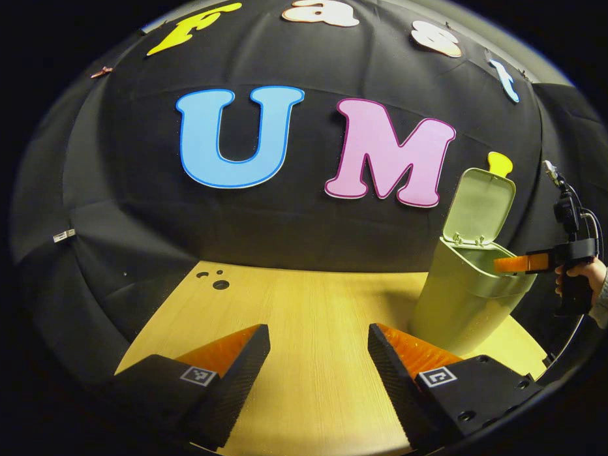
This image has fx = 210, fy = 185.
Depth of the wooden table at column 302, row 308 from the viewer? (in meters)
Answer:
0.527 meters, roughly.
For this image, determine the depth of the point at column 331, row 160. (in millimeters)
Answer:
Roughly 485 millimeters from the viewpoint.
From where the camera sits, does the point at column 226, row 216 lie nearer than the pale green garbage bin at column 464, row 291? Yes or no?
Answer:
No
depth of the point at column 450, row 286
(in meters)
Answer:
Its depth is about 0.304 meters.
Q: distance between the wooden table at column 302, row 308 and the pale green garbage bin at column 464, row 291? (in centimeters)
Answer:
~40.5 centimeters
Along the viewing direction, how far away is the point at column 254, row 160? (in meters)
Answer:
Roughly 0.468 meters.
